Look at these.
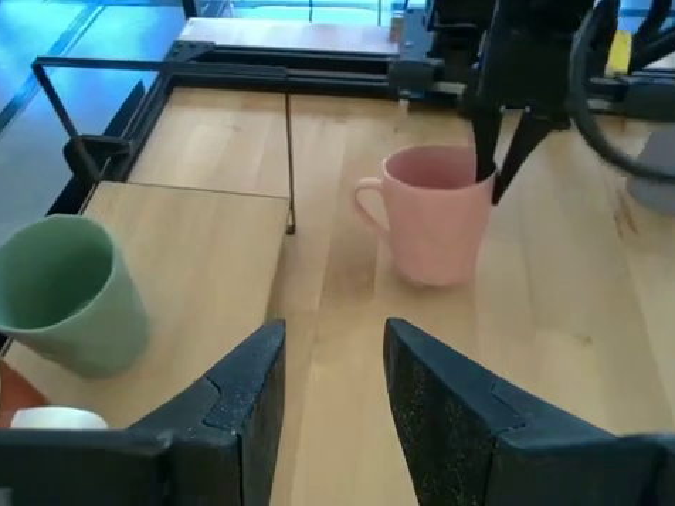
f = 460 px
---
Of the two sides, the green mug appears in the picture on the left.
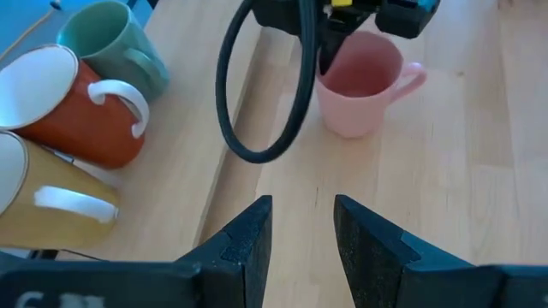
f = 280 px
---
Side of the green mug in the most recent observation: left.
